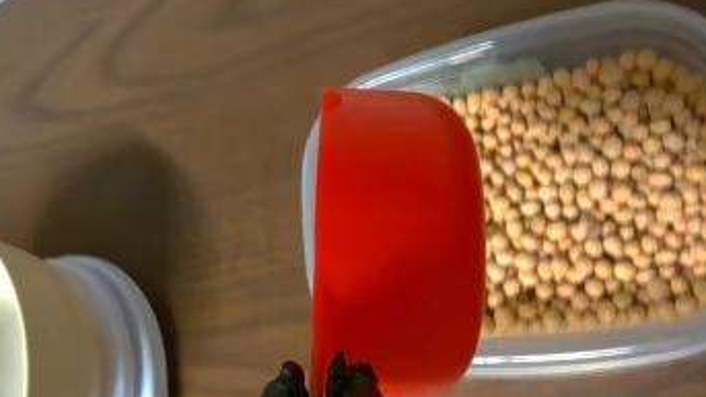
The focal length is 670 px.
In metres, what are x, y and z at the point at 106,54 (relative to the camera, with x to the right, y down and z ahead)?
(-0.174, -0.101, 0.456)

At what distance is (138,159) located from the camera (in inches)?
16.59

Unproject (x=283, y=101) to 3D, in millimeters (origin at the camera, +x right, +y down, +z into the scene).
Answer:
(-40, -55, 376)

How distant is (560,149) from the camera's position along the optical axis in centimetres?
24.6

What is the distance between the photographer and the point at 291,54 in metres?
0.38

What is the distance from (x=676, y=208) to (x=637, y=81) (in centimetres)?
4.6

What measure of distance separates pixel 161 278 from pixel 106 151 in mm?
105

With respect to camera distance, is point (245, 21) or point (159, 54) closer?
point (245, 21)

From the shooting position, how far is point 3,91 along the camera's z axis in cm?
50.7

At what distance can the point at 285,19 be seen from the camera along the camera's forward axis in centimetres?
38.6

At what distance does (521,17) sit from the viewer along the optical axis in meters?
0.32

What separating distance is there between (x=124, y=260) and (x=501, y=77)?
26.5cm

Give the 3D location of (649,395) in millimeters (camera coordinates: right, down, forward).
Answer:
(114, 76, 267)

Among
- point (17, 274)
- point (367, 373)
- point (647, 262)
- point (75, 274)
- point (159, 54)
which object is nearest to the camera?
point (367, 373)

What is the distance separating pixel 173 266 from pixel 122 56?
158 millimetres

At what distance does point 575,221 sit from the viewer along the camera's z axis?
240mm

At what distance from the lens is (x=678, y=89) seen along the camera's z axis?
0.752 feet

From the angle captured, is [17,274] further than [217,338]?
No

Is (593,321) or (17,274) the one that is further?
(17,274)

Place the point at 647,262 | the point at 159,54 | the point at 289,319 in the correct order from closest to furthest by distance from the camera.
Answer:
the point at 647,262 < the point at 289,319 < the point at 159,54

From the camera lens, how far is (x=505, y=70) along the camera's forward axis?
25.5 centimetres

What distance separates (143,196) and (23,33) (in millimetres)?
206

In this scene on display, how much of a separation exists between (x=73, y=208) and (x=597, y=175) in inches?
13.55
